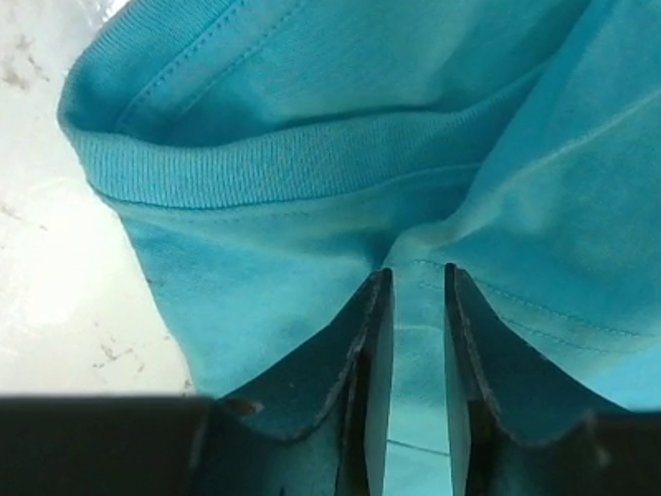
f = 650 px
<question>Sideways move to line up with the teal-blue t-shirt @ (635, 88), please.
A) 4.5 cm right
B) 4.5 cm left</question>
<answer>A</answer>
<question>how far forward must the claw go to be level with the teal-blue t-shirt @ (635, 88)
A) 1.1 cm
B) 2.2 cm
C) 4.2 cm</question>
<answer>B</answer>
